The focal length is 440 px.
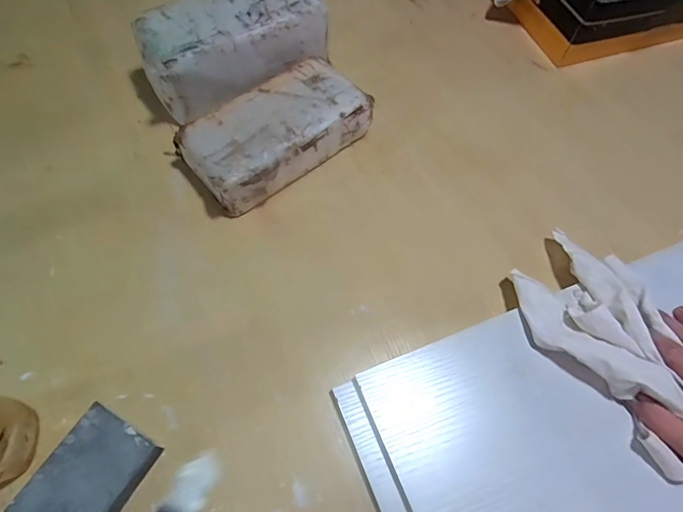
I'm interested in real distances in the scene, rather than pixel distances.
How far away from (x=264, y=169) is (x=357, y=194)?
114 mm

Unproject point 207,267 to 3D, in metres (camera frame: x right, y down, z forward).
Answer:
(-0.143, 0.012, 0.458)

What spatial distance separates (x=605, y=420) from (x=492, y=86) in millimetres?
434

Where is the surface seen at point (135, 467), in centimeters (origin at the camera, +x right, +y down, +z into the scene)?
(-16.6, 16.9, 34.4)

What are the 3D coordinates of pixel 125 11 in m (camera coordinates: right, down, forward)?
(-0.324, -0.368, 0.643)

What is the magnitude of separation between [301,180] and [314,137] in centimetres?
5.6

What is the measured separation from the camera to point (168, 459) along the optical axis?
14.47 inches

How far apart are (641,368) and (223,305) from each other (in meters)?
0.37

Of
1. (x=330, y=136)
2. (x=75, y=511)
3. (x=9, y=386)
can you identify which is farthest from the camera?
(x=330, y=136)

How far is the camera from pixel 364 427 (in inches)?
14.93

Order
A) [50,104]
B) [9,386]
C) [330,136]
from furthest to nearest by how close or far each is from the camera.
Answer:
[50,104], [330,136], [9,386]

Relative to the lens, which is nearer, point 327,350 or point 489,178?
point 327,350

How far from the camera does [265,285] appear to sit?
450 millimetres

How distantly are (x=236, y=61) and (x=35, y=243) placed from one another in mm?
302

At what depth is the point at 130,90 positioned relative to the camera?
574 millimetres

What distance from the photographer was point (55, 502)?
33.0 cm

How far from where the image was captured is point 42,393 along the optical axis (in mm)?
388

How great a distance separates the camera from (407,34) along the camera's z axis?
0.64 meters

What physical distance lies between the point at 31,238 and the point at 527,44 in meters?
0.70

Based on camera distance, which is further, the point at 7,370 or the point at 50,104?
the point at 50,104

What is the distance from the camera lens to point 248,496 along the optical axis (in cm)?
36.2

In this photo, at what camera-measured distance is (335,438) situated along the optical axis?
38.7 cm

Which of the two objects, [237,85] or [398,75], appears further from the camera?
[398,75]
